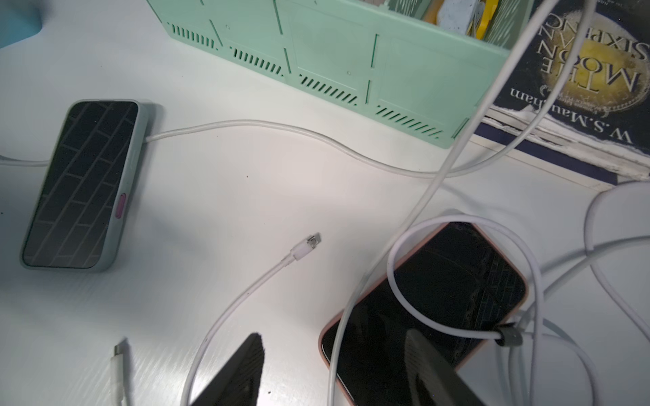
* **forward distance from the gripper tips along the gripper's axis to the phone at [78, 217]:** 0.107 m
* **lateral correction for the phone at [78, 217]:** Left
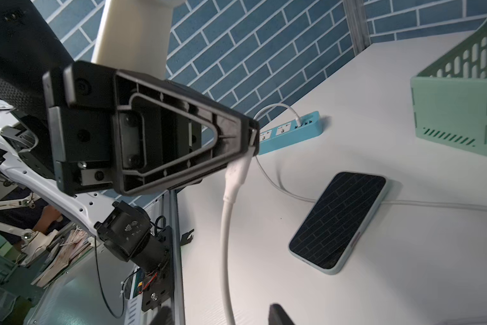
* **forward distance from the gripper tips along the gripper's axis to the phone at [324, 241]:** 0.163 m
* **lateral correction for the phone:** Right
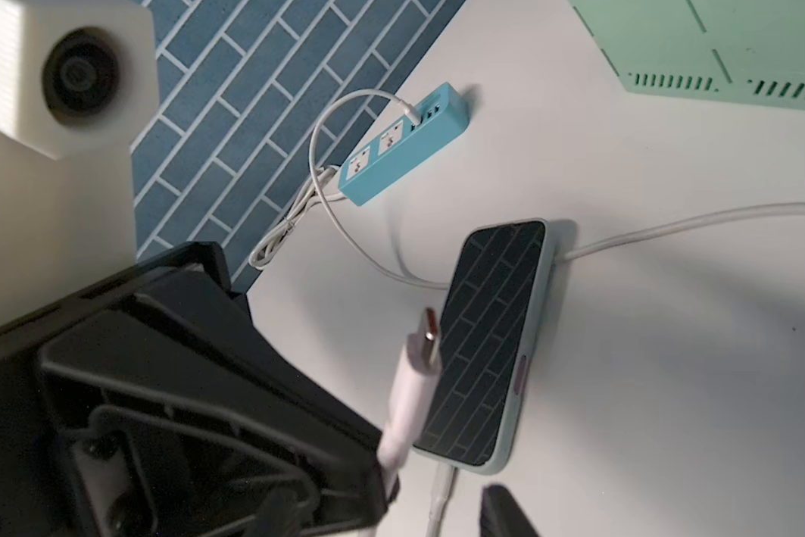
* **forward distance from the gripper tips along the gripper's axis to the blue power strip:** 0.428 m
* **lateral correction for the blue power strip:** Right
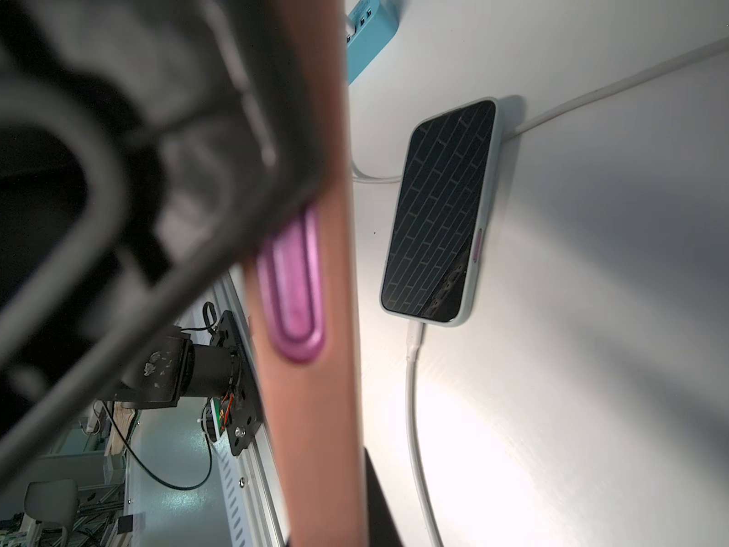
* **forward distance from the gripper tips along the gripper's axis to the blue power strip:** 0.336 m
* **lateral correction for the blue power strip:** Right
